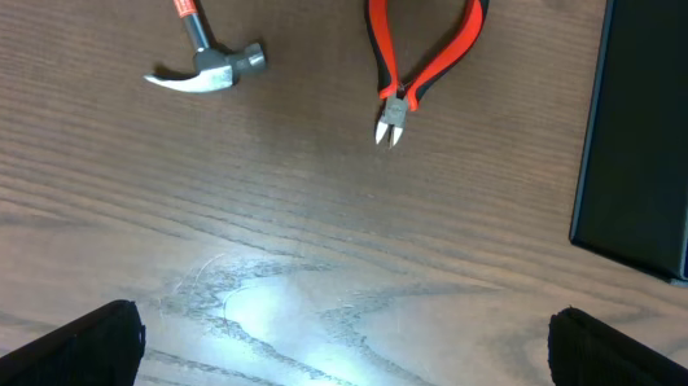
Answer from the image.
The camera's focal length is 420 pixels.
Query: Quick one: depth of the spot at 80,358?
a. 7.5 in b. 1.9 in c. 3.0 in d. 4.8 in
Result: c
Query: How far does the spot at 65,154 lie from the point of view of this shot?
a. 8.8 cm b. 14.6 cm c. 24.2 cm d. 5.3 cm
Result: c
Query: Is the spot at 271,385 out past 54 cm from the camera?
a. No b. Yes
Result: a
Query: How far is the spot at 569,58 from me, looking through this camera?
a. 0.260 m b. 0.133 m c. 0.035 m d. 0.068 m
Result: a
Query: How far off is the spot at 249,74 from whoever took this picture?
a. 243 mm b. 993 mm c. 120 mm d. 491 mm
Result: a
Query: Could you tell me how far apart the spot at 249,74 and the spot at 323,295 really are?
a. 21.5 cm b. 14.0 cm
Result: b
